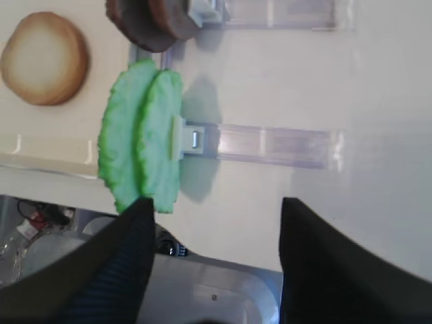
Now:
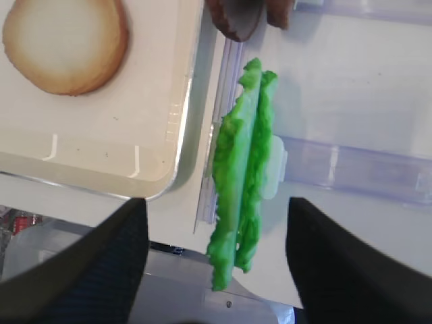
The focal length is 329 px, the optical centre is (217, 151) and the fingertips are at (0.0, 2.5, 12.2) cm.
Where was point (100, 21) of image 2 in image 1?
[65, 49]
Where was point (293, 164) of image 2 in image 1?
[212, 143]
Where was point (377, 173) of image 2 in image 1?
[276, 145]
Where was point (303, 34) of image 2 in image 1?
[213, 46]
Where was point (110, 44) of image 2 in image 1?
[72, 64]
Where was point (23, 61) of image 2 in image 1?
[15, 82]
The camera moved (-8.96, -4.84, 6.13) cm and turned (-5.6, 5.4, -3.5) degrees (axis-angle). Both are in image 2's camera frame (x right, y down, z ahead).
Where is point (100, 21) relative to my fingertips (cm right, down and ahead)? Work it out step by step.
Same point in image 1: (65, 49)
Lens distortion: small
Without the rotation = (65, 49) rotated by (5.6, -5.4, 3.5) degrees = (27, -5)
Parallax in x = 27 - 100 = -73 px
Pixels from centre = 27 - 217 = -190 px
Depth = (focal length · move right - pixels from centre · move ahead) / parallax = (329 · (-8.96) - (-190) · 6.13) / (-73) = (-2947.84 - (-1164.7)) / (-73) = -1783.14 / (-73) = 24.4 cm
Right of the camera = (x - centre x) · depth / focal length = (100 - 217) · 24.4 / 329 = -8.7 cm
Down from the camera = (y - centre y) · depth / focal length = (21 - 151) · 24.4 / 329 = -9.6 cm
From the fingertips = (right, down, depth) - fingertips = (-8.7, -9.6, 24.4) - (0.0, 2.5, 12.2) = (-8.7, -12.1, 12.2) cm
Is that point where the fingertips would close? no
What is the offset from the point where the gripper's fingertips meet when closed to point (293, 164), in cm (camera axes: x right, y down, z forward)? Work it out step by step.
Same point in image 1: (212, 143)
Lens distortion: small
Without the rotation = (212, 143) rotated by (5.6, -5.4, 3.5) degrees = (182, 109)
Parallax in x = 182 - 293 = -111 px
Pixels from centre = 182 - 217 = -35 px
Depth = (focal length · move right - pixels from centre · move ahead) / parallax = (329 · (-8.96) - (-35) · 6.13) / (-111) = (-2947.84 - (-214.55)) / (-111) = -2733.29 / (-111) = 24.6 cm
Right of the camera = (x - centre x) · depth / focal length = (293 - 217) · 24.6 / 329 = 5.7 cm
Down from the camera = (y - centre y) · depth / focal length = (164 - 151) · 24.6 / 329 = 1.0 cm
From the fingertips = (right, down, depth) - fingertips = (5.7, 1.0, 24.6) - (0.0, 2.5, 12.2) = (5.7, -1.5, 12.4) cm
Is that point where the fingertips would close? no
